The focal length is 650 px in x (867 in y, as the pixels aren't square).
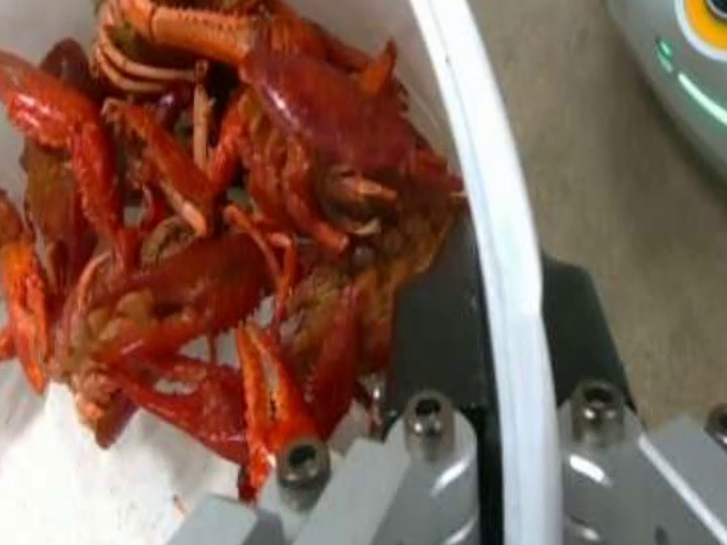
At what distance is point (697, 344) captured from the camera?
66.6cm

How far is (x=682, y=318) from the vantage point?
677 millimetres

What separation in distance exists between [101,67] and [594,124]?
2.175ft

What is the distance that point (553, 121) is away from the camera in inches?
30.89

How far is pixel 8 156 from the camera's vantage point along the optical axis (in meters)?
0.226

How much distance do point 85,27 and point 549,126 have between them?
65.9 cm

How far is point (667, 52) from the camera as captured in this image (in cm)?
54.6

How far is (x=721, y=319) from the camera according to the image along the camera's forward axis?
2.158 feet

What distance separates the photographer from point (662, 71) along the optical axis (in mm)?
568

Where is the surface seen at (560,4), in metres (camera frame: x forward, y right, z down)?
(0.804, 0.254, -0.258)

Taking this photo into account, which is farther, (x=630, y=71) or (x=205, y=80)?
(x=630, y=71)

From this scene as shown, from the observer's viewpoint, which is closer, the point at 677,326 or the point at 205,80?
the point at 205,80

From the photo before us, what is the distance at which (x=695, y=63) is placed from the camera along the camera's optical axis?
0.503m

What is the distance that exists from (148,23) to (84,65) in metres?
0.033

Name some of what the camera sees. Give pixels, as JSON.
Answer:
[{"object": "shrimp", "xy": [205, 202]}]

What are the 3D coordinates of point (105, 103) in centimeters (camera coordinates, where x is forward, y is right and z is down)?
(20.9, -7.9, -4.0)

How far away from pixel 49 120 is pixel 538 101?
68.5cm
